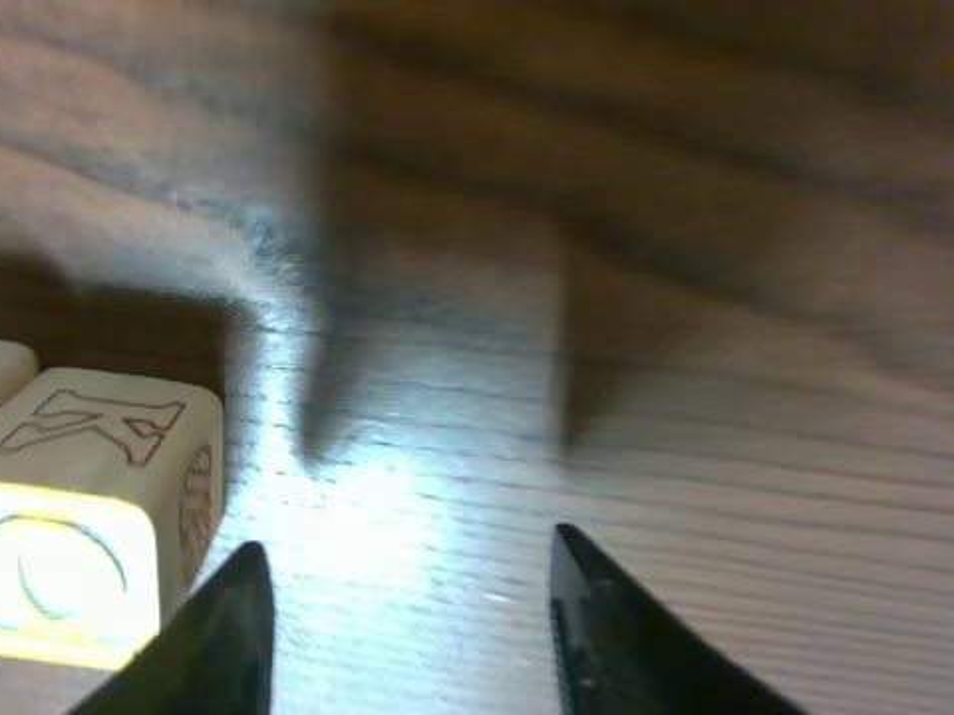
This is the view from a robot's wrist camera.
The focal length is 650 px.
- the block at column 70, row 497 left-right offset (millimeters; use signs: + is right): -39
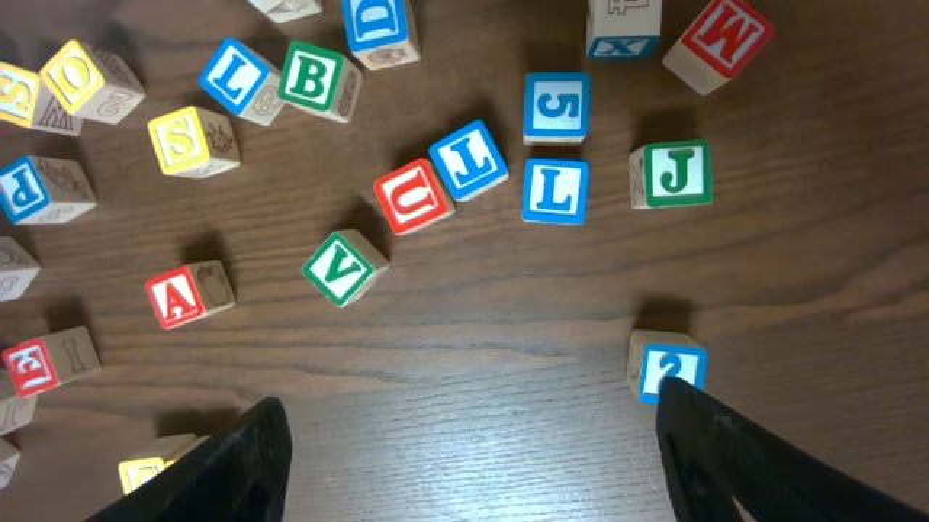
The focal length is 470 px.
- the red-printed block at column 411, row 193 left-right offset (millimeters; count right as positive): -25
